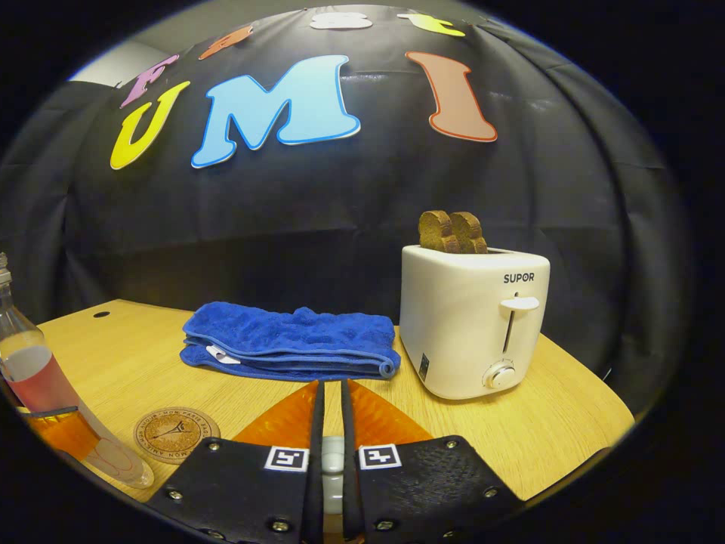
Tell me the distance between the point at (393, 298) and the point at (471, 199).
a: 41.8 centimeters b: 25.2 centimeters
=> b: 25.2 centimeters
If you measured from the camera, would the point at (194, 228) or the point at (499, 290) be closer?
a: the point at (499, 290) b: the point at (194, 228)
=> a: the point at (499, 290)
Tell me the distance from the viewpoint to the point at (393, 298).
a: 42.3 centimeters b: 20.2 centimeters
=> a: 42.3 centimeters
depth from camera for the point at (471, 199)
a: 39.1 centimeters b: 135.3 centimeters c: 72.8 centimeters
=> a: 39.1 centimeters
